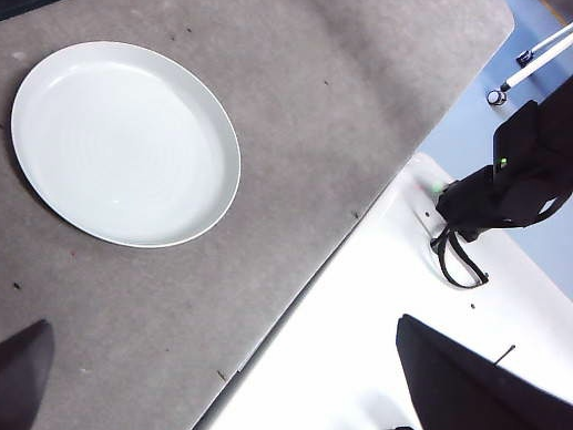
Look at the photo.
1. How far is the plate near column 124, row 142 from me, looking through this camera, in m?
It's about 0.418 m away.
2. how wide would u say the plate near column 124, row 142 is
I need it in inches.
That'd be about 7.5 in.
